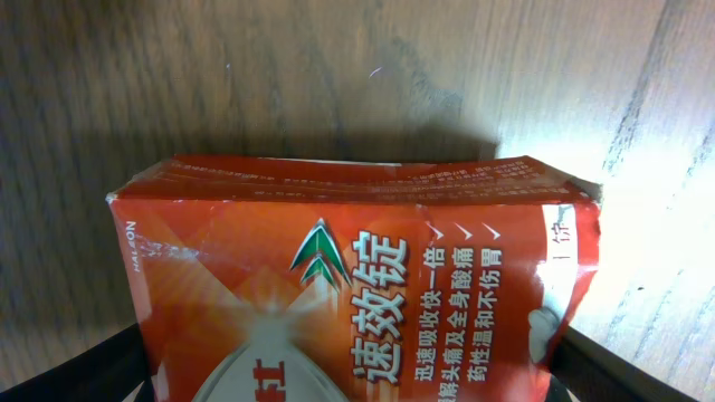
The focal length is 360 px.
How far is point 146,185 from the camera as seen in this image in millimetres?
64

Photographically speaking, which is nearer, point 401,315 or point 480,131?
point 401,315

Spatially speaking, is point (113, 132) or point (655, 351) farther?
point (655, 351)

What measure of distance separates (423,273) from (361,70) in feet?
0.17

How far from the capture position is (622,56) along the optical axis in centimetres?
8.9

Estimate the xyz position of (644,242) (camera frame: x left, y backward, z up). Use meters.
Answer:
(-0.084, -0.104, -0.013)

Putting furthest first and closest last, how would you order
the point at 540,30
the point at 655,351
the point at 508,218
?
1. the point at 655,351
2. the point at 540,30
3. the point at 508,218

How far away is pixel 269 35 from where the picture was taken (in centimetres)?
8.4

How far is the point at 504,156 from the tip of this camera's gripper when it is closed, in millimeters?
61

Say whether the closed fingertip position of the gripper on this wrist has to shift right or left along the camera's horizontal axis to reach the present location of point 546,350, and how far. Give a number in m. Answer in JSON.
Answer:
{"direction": "right", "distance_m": 0.036}

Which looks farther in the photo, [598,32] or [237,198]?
[598,32]

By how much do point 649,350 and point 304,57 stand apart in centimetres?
13.8

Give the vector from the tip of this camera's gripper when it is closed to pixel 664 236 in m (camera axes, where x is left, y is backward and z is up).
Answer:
(-0.090, -0.009, 0.024)

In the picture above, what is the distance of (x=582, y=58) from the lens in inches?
3.50

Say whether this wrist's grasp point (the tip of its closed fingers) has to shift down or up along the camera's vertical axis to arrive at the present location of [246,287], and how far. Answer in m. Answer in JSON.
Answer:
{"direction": "up", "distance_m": 0.020}

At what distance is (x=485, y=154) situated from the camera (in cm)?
9.4

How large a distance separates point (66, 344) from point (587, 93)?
0.520 feet

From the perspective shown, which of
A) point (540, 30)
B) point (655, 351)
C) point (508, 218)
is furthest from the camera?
point (655, 351)

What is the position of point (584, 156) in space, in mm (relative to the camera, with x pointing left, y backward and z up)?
(-61, -96, 11)

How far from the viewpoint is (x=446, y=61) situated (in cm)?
8.7

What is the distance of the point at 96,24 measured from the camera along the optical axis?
0.08 m

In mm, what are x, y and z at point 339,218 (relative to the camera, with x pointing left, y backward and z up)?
(3, -60, -3)

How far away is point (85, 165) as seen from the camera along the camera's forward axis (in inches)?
3.53

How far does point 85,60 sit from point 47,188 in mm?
34

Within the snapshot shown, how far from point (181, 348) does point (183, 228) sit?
2.4 cm

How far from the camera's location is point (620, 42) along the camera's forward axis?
0.09 metres

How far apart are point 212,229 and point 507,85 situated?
0.08 metres
